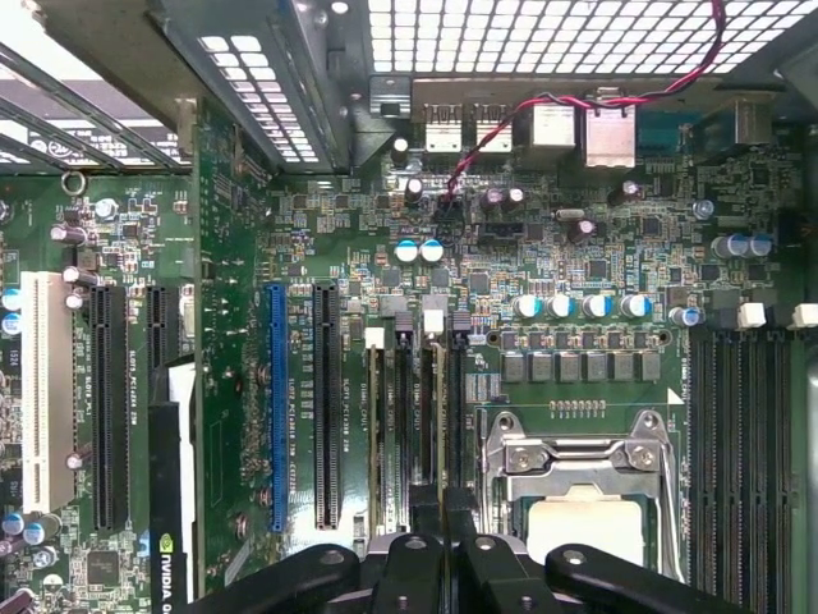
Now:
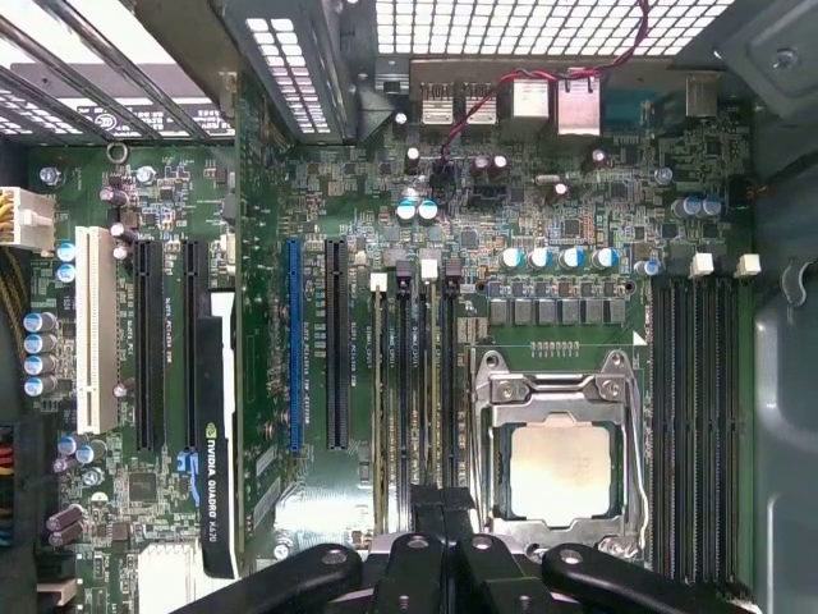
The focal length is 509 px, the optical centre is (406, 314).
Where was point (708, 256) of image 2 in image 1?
[759, 306]
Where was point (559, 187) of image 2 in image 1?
[584, 224]
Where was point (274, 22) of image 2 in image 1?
[235, 40]
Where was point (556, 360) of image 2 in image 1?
[579, 421]
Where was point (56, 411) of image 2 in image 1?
[2, 481]
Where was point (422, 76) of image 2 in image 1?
[426, 97]
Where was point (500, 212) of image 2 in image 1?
[515, 252]
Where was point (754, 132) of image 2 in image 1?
[808, 159]
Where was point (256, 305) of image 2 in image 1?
[224, 382]
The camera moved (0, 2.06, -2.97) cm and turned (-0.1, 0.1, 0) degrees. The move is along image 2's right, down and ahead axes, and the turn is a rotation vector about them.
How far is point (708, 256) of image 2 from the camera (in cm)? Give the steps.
Same point in image 1: (759, 306)
Lens distortion: small
Corrected for the turn = (759, 306) rotated by (0.1, -0.1, 0) degrees = (758, 305)
Parallax in x = 758 − 708 = 50 px
Pixels from centre = 758 − 406 = 352 px
Depth = (focal length × move right − pixels from centre × move ahead) / parallax = (509 × 0 − 352 × (-2.97)) / 50 = (0 − (-1045.44)) / 50 = 1045.44 / 50 = 20.9 cm
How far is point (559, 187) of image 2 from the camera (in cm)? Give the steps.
Same point in image 1: (584, 224)
Lens distortion: small
Corrected for the turn = (584, 224) rotated by (0.1, -0.1, 0) degrees = (583, 223)
Parallax in y = 223 − 187 = 36 px
Pixels from centre = 223 − 314 = -91 px
Depth = (focal length × move down − pixels from centre × move ahead) / parallax = (509 × 2.06 − (-91) × (-2.97)) / 36 = (1048.54 − 270.27) / 36 = 778.27 / 36 = 21.6 cm
